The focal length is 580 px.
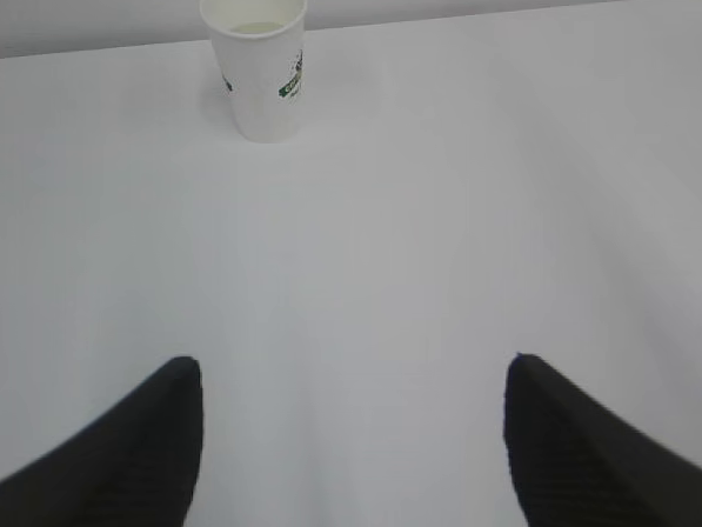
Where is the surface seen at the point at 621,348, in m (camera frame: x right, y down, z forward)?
(0.182, 0.057, 0.398)

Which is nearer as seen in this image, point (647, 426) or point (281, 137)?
point (647, 426)

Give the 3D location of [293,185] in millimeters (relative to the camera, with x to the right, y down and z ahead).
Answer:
(-49, -67, 493)

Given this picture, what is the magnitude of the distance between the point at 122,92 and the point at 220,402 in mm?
353

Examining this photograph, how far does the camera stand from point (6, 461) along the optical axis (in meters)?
0.35

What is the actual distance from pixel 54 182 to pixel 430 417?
1.205 ft

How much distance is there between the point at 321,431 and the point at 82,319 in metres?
0.19

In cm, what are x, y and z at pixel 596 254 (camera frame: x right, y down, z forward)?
(18.7, -0.7, 44.7)

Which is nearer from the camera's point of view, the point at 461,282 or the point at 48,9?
the point at 461,282

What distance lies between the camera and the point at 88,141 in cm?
52.5

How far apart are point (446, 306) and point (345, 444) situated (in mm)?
123

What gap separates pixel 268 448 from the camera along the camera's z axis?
1.167 feet

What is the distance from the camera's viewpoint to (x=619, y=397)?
0.38 m

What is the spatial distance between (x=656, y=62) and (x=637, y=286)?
0.29m

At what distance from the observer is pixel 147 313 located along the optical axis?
41.4 cm

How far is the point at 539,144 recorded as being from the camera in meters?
0.52

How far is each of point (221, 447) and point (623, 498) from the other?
31.3 cm

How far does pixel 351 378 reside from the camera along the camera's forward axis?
15.13 inches

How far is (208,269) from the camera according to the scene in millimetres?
438

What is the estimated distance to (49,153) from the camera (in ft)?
1.69

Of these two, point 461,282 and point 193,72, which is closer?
point 461,282
